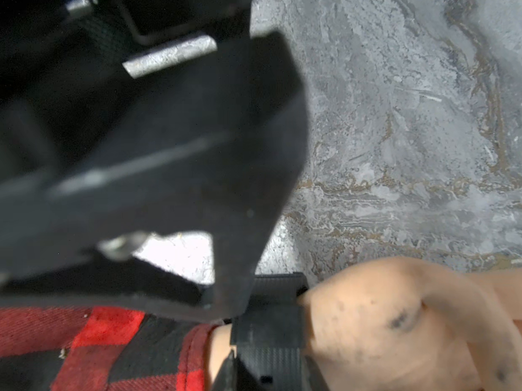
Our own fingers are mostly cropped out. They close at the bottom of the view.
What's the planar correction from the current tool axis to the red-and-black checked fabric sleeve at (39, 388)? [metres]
0.108 m left, 0.040 m down.
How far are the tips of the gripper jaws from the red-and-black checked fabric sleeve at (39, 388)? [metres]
Roughly 0.117 m.
